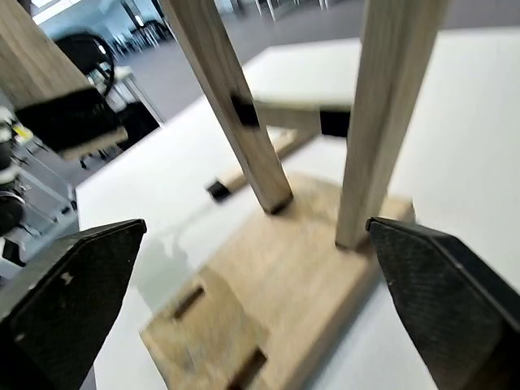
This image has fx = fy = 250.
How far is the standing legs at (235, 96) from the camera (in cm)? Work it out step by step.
Actual span ≈ 3.1 cm
Edge pixels: (212, 108), (249, 90)
Span in pixels = √((249 - 212)² + (108 - 90)²) = 41 px
Distance = focal length · actual span / span in pixels = 250 · 3.1 / 41 = 18.9 cm
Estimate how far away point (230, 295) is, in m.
0.214
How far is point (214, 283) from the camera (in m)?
0.229
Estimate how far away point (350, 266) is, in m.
0.186
